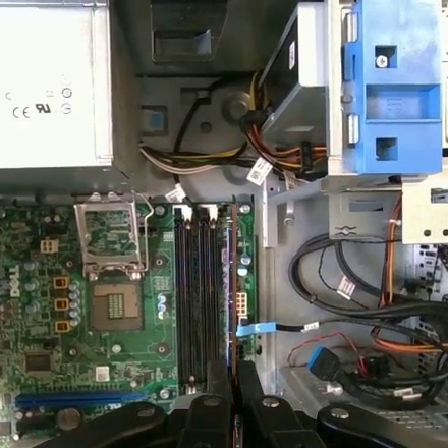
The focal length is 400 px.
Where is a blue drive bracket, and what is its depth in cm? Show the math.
Pixel: (392, 50)
Opposite edges: (343, 87), (440, 86)
Span in pixels = sqrt((440 - 343)**2 + (87 - 86)**2) = 97 px
True span ~ 4.6 cm
Distance = focal length * true span / span in pixels = 400 * 4.6 / 97 = 19.0 cm
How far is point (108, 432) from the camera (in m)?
0.10
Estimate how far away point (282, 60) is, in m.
0.23
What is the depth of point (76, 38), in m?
0.19
